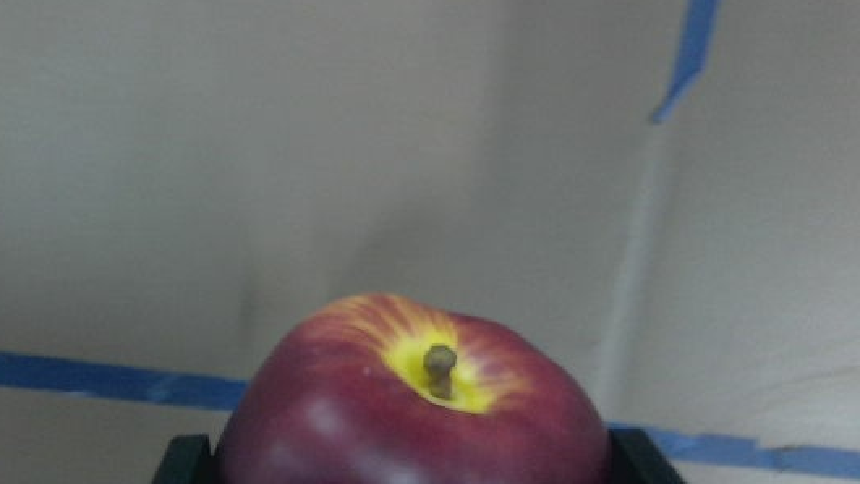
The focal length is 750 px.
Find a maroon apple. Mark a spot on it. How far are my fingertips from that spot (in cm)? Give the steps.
Where the fingertips would meet: pixel (404, 458), depth ~ 16.0 cm
Maroon apple: pixel (404, 437), depth ~ 11.9 cm
Forward = object depth - fingertip depth = 11.9 - 16.0 = -4.1 cm
Right of the fingertips ~ -0.3 cm
Down from the fingertips ~ -1.8 cm
Straight-line distance = sqrt(forward**2 + right**2 + down**2) = sqrt((-4.1)**2 + (-0.3)**2 + (-1.8)**2) = 4.5 cm
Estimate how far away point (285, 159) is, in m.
0.215
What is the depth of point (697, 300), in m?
0.236
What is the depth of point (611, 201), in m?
0.229
